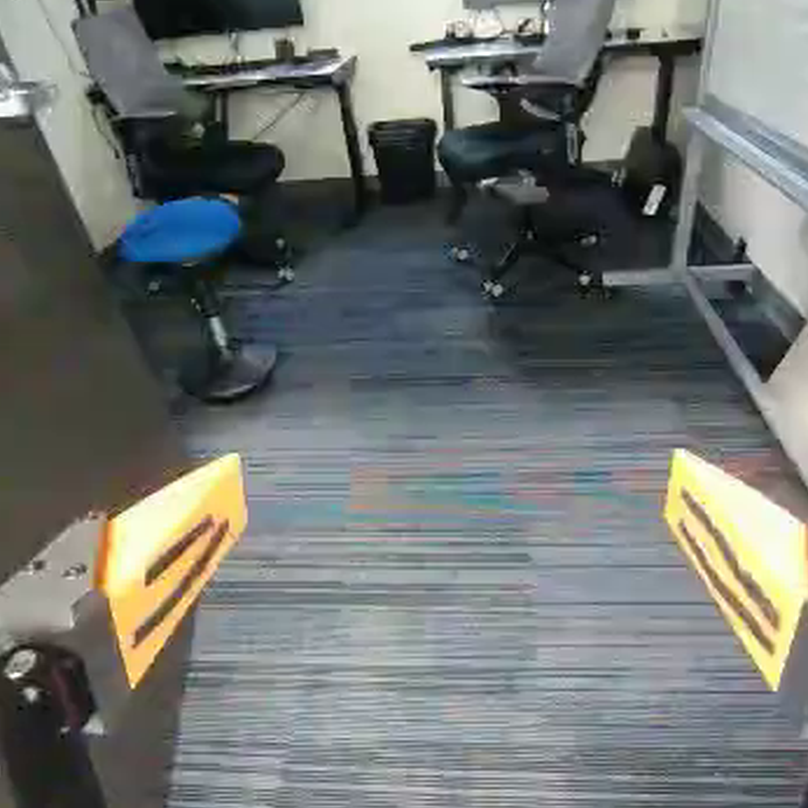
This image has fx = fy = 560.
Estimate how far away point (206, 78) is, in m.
2.693
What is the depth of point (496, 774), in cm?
90.4
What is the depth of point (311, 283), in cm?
240.7
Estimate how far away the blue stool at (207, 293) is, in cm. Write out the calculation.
True size: about 59.8 cm
Endpoints: (165, 204), (253, 390)
Apparent size = sqrt((253 - 165)^2 + (390 - 204)^2) = 206 px
Depth = focal length * true size / apparent size = 560 * 59.8 / 206 = 162.6 cm
